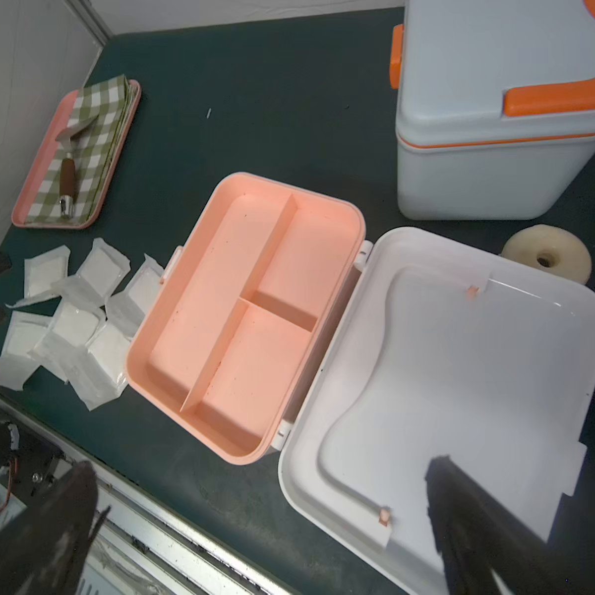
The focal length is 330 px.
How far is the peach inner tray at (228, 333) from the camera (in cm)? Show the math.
Actual size: about 22.2 cm
Edges: (189, 431), (302, 190)
Size in the image = sqrt((302 - 189)^2 + (431 - 190)^2) = 266 px
Distance = focal length * actual size / size in the image = 330 * 22.2 / 266 = 27.5 cm
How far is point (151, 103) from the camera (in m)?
0.63
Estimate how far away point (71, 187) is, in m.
0.60
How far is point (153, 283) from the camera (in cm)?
49.5
